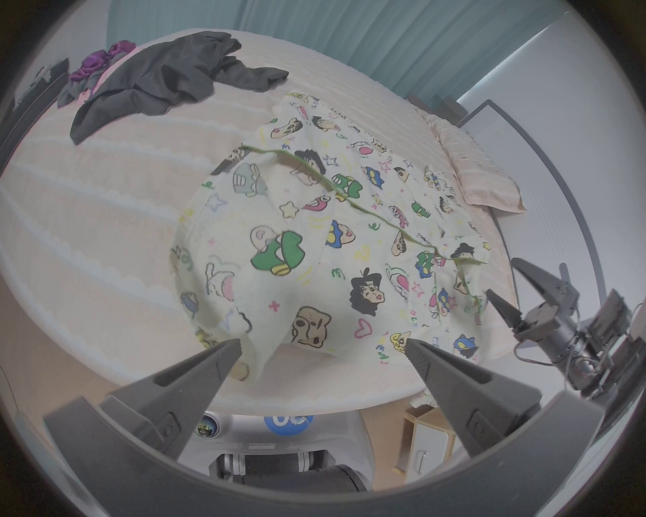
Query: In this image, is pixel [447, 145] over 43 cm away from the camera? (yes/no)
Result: yes
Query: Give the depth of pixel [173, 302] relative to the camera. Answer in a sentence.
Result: The distance from the camera to pixel [173, 302] is 11.9 cm.
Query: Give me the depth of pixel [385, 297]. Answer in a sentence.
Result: The range from the camera to pixel [385, 297] is 20.7 cm.
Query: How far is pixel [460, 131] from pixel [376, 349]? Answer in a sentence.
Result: The direct distance between pixel [460, 131] and pixel [376, 349] works out to 129.5 cm.
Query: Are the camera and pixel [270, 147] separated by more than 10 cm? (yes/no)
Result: yes
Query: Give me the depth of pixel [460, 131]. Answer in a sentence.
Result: Along the camera's viewing axis, pixel [460, 131] is 72.9 cm out.
